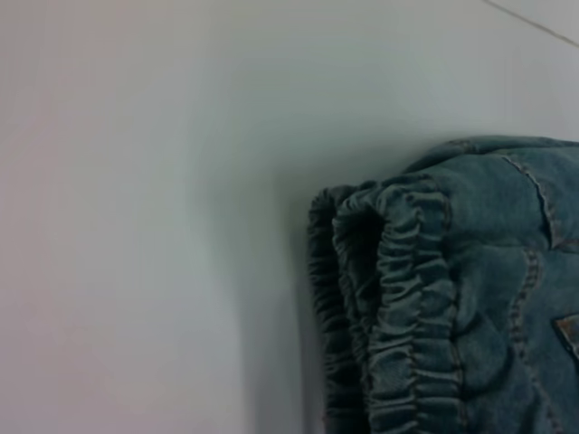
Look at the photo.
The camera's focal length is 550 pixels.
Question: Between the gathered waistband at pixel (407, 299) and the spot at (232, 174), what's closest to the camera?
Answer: gathered waistband at pixel (407, 299)

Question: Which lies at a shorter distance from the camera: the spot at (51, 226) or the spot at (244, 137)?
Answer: spot at (51, 226)

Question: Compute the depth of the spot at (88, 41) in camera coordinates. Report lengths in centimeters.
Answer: 23.1

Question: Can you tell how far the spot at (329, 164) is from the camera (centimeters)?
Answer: 27.3

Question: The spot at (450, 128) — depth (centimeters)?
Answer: 33.0

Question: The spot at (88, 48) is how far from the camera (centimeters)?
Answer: 23.0

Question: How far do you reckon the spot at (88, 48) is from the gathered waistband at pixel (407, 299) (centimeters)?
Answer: 16.4

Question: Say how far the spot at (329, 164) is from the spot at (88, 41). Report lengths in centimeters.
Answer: 12.2

